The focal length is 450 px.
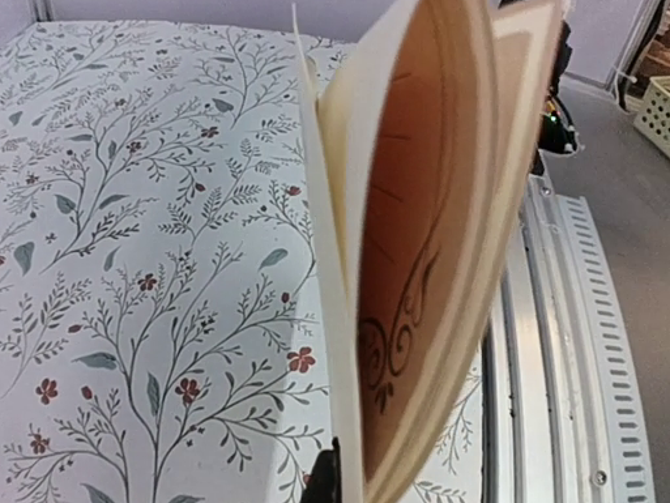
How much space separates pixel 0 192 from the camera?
334 millimetres

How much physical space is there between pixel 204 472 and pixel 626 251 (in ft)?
1.339

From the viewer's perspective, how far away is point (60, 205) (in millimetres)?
333

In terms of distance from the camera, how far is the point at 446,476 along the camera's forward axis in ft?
0.773

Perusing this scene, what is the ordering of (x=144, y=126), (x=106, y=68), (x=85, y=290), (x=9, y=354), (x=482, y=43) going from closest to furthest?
(x=482, y=43), (x=9, y=354), (x=85, y=290), (x=144, y=126), (x=106, y=68)

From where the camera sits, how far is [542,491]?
229 millimetres

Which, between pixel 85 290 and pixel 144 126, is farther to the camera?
pixel 144 126

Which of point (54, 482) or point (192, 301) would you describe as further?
point (192, 301)

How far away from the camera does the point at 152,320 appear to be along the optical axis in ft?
0.917

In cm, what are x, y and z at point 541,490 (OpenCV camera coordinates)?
(12.7, 14.9, 23.0)

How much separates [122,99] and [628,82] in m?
0.740

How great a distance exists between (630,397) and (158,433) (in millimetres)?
328

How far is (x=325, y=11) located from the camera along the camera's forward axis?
1.995ft

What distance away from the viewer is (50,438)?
21.7cm

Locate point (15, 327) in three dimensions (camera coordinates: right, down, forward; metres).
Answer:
(-0.227, 0.055, 0.258)

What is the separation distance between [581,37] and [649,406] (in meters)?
0.564

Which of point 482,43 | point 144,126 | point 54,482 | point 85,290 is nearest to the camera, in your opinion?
point 482,43

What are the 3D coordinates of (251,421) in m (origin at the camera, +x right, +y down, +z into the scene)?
(-0.049, 0.100, 0.246)

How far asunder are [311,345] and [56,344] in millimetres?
174

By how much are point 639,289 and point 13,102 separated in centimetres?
71.1

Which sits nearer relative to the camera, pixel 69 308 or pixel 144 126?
pixel 69 308

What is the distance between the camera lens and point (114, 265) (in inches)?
11.93

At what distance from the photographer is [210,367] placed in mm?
265
